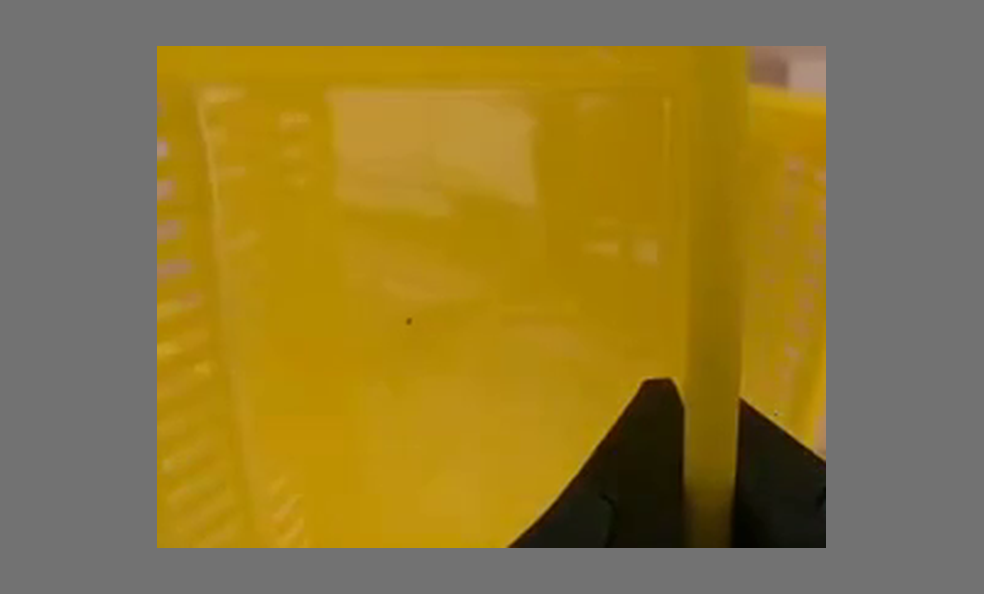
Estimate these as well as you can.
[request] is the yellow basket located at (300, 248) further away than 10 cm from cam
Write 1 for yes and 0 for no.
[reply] 1
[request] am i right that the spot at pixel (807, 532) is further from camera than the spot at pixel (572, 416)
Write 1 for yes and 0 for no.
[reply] 0
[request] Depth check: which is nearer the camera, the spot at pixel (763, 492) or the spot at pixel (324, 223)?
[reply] spot at pixel (763, 492)
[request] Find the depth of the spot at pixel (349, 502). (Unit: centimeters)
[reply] 22.5
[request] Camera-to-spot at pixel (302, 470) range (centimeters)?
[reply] 22.4
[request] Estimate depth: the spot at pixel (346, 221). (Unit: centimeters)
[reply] 21.1
